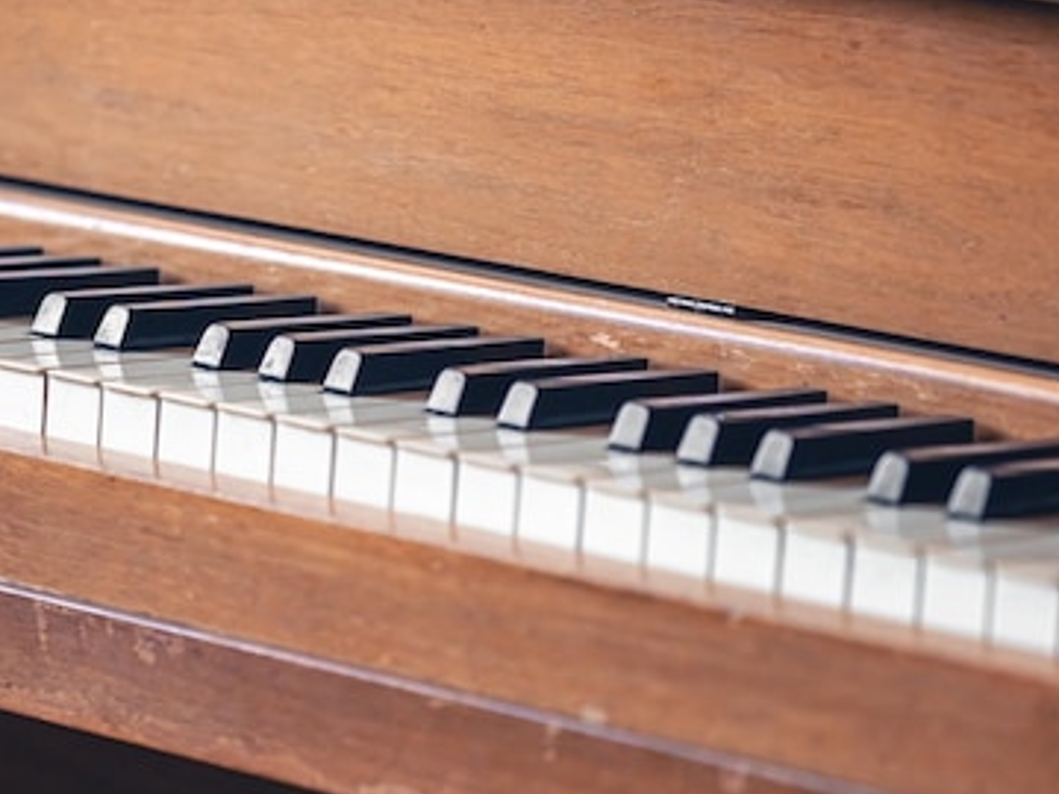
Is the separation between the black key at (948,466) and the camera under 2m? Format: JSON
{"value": true}
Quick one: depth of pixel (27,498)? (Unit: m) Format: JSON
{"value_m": 1.201}
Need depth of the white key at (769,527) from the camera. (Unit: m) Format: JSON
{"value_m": 1.103}
